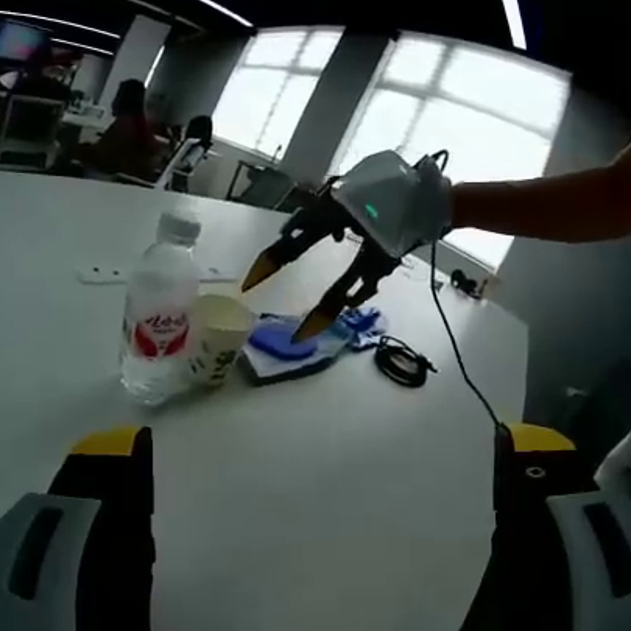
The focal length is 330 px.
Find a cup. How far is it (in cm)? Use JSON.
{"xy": [223, 320], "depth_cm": 32.0}
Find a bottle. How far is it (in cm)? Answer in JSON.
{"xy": [164, 281], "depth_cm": 22.1}
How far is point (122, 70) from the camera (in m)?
3.834
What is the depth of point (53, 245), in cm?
39.7
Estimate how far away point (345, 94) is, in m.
2.838
